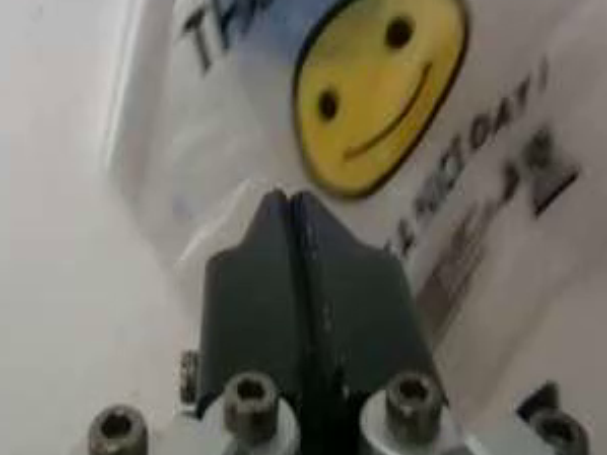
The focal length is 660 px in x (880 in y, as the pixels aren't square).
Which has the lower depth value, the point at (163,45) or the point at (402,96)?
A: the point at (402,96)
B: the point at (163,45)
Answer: B
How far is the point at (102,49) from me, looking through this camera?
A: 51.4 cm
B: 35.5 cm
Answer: B
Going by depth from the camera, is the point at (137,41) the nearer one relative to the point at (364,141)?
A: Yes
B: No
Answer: A
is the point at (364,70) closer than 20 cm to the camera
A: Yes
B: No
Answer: B
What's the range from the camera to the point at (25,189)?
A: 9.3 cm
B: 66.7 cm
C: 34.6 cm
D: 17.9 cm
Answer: C
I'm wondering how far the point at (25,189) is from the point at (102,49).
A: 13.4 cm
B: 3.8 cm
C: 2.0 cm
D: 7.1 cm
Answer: D
